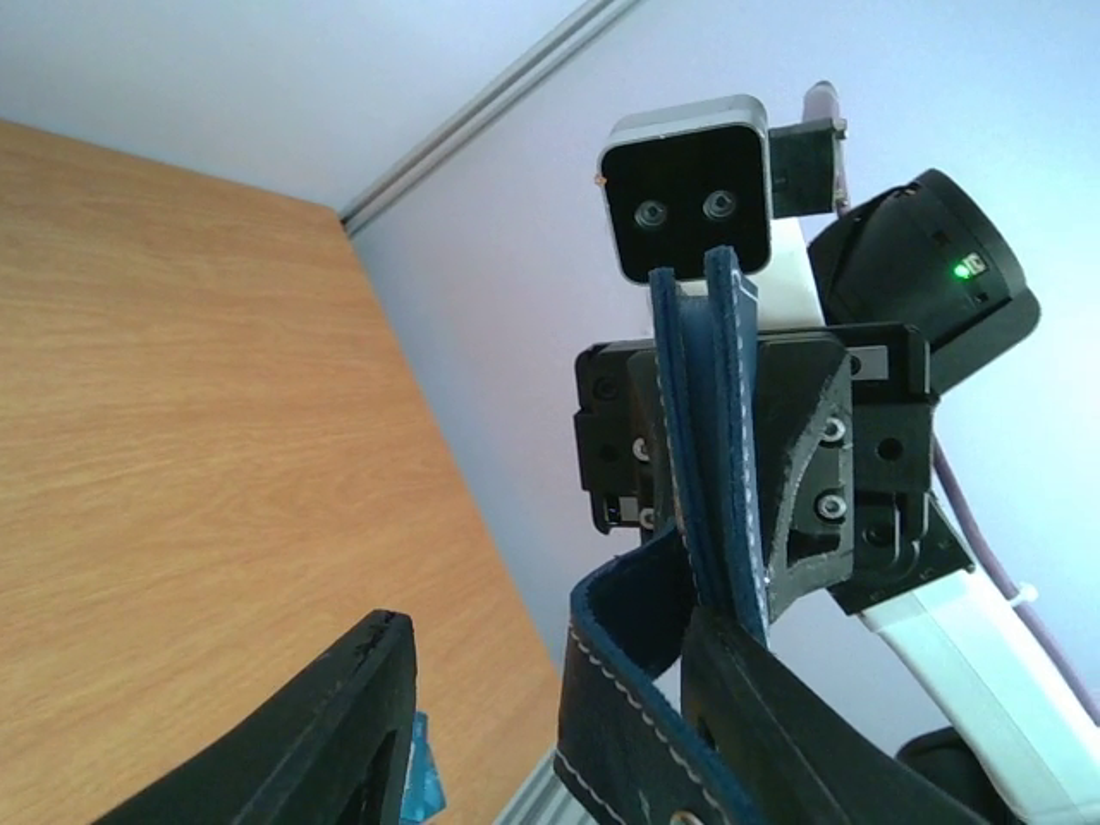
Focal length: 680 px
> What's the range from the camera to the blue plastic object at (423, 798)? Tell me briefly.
Close to 55.0 cm.
